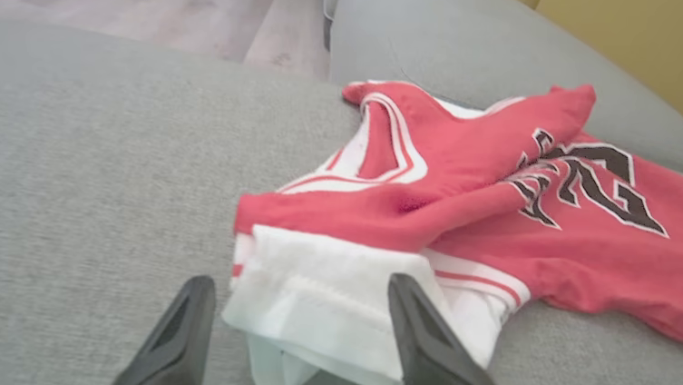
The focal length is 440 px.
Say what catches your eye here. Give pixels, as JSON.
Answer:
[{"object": "white sleeve", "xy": [321, 311]}]

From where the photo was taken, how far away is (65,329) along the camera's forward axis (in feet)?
0.430

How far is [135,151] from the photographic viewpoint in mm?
220

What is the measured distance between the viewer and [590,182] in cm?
30.7

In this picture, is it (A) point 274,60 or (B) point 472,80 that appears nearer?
(B) point 472,80

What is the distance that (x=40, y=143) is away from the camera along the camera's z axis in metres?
0.206

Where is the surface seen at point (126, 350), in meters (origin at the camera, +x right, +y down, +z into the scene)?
(-0.069, 0.050, 0.131)

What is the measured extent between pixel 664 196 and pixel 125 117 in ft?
1.158

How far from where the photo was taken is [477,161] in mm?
255

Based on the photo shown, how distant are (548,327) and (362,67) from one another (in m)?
0.609

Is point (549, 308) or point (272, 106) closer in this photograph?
point (549, 308)

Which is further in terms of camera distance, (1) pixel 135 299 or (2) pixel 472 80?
(2) pixel 472 80

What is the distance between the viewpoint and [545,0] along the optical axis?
1510mm

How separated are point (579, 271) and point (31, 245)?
23.4 cm

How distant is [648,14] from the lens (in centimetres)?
105.4

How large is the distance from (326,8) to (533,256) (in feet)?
5.544

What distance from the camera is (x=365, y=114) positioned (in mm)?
283

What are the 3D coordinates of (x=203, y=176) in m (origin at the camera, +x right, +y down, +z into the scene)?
(-0.069, -0.008, 0.218)
